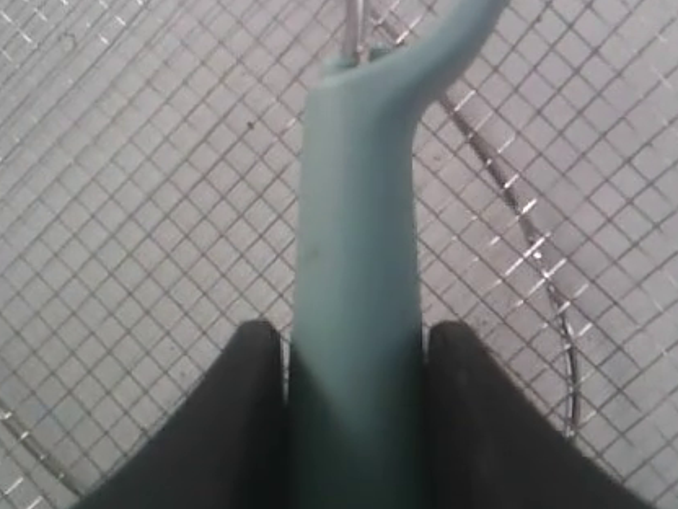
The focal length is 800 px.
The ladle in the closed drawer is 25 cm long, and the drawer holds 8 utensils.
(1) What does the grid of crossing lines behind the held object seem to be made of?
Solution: It seems to be made of metal wire.
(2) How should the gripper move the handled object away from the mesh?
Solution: Keep a firm grip on the handle and lift it straight up so that it doesn't snag on the mesh.
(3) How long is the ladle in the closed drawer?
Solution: 25 cm
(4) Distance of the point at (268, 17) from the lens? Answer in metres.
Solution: About 0.184 m.
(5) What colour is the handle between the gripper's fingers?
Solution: The handle is a pale blue-green.
